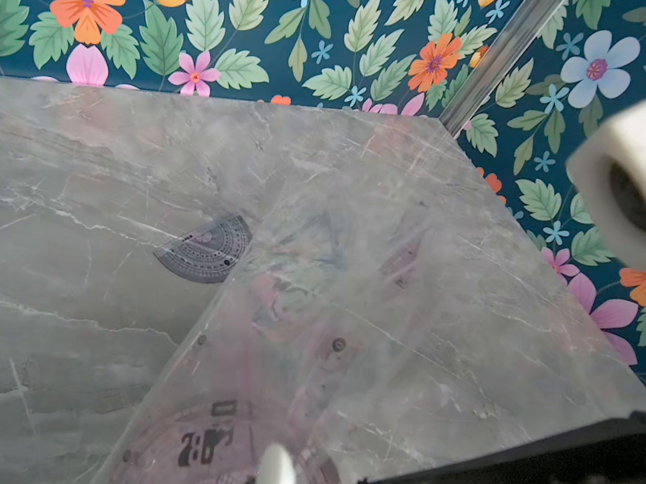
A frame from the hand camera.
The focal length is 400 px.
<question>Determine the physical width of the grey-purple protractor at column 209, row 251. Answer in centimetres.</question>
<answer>About 5.4 centimetres, judging by the image.</answer>
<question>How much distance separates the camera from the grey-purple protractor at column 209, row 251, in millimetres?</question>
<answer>It's 367 millimetres away.</answer>
